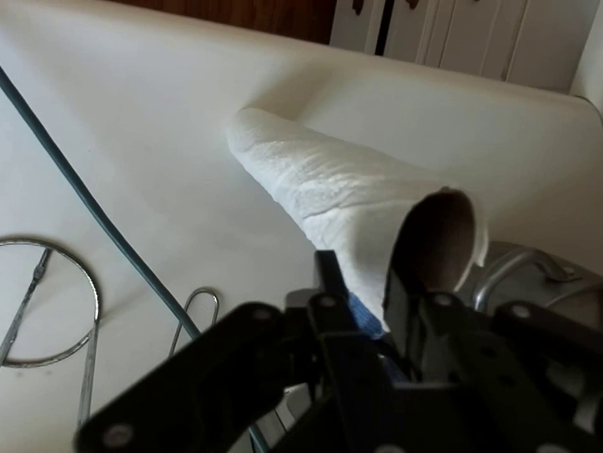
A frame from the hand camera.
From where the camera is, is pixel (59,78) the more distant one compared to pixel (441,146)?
Nope.
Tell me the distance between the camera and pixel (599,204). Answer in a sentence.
The camera is 540 millimetres from pixel (599,204).
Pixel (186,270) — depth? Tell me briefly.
Roughly 444 millimetres.
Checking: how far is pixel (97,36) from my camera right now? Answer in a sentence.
That's 349 millimetres.
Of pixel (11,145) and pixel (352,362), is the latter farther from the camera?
Nope.
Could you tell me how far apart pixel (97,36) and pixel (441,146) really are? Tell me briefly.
About 320 millimetres, straight-line.
